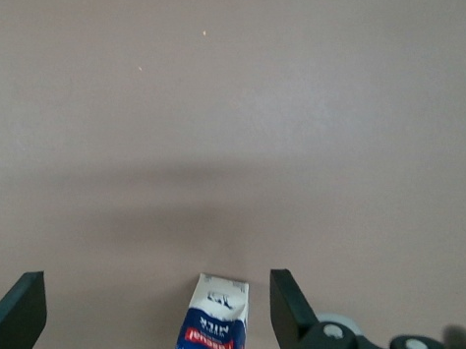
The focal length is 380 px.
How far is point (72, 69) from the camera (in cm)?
62.5
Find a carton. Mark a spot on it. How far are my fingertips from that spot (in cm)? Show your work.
Where the fingertips would meet: pixel (158, 276), depth ≈ 16.4 cm
Carton: pixel (212, 328), depth ≈ 44.8 cm
Forward = object depth − fingertip depth = 44.8 − 16.4 = 28.4 cm
Right of the fingertips ≈ 4.6 cm
Down from the fingertips ≈ 16.6 cm
Straight-line distance = √(forward² + right² + down²) = √(28.4² + 4.6² + 16.6²) = 33.2 cm
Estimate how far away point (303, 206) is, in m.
0.56
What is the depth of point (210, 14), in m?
0.59
